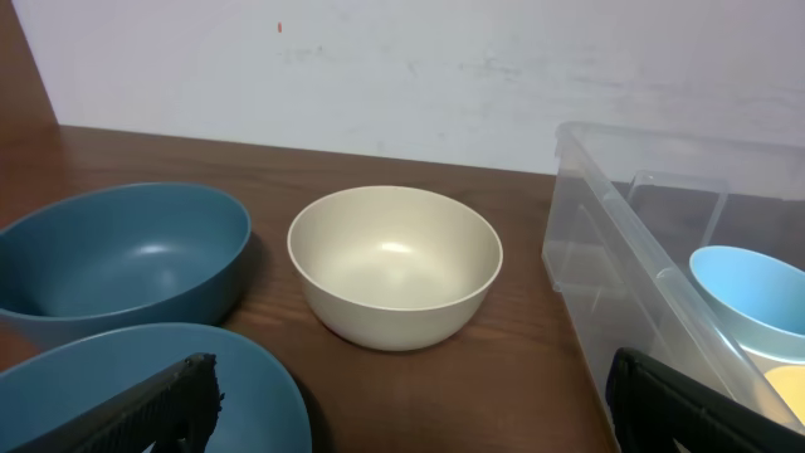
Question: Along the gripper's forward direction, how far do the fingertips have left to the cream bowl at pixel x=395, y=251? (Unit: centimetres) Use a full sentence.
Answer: In the pointing direction, the distance still to close between the jaws and the cream bowl at pixel x=395, y=251 is 26.9 cm.

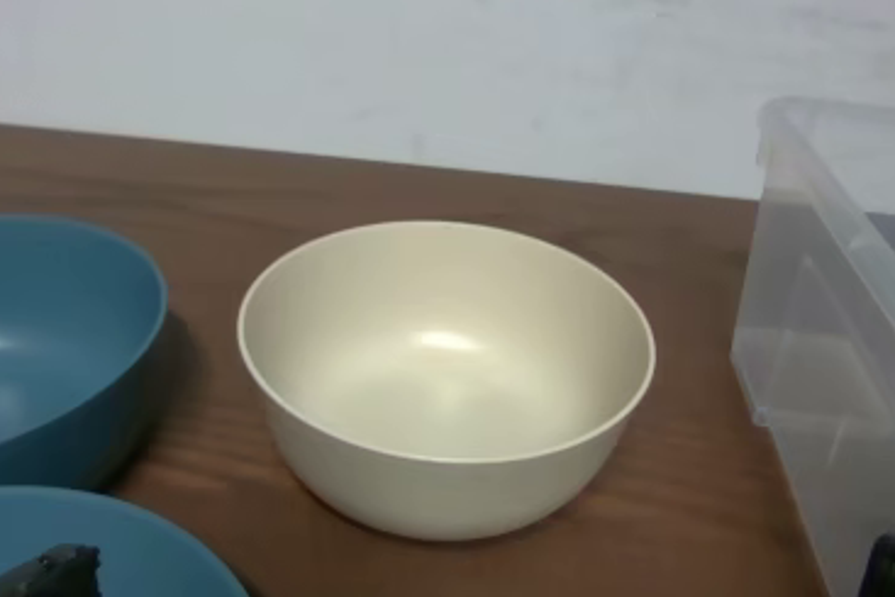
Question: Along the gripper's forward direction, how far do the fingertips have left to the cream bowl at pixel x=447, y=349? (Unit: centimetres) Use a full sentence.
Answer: In the pointing direction, the distance still to close between the jaws and the cream bowl at pixel x=447, y=349 is 26.8 cm.

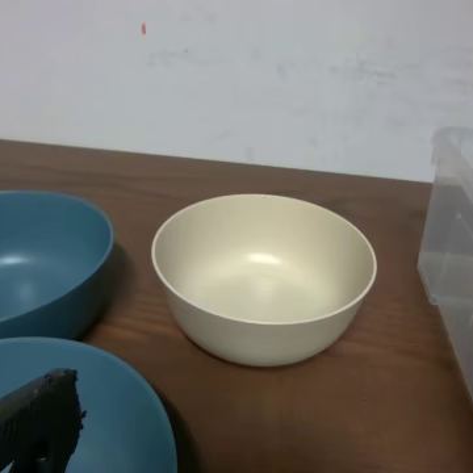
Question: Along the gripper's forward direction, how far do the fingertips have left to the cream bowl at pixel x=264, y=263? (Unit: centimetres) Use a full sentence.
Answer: In the pointing direction, the distance still to close between the jaws and the cream bowl at pixel x=264, y=263 is 26.8 cm.

